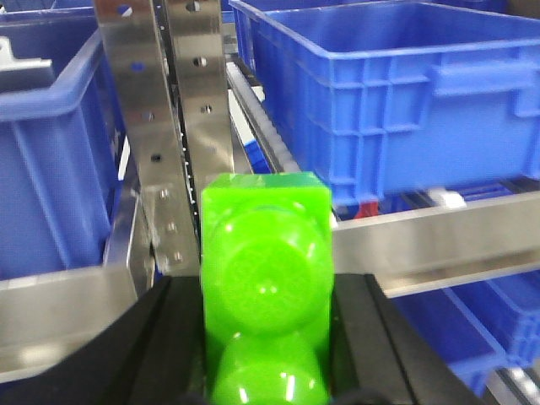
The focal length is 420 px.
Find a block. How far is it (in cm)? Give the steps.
Position in the image: (266, 254)
Edges: (202, 288), (332, 288)
Size in the image = 332 - 202 = 130 px
Physical size ≈ 3.0 cm
Depth = focal length × physical size / size in the image = 420 × 3.0 / 130 = 9.7 cm
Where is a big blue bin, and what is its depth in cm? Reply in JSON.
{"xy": [405, 94], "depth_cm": 40.8}
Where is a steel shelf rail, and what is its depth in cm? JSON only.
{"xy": [439, 240], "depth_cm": 46.4}
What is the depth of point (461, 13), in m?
0.64
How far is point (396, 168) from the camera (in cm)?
44.8
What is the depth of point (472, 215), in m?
0.47
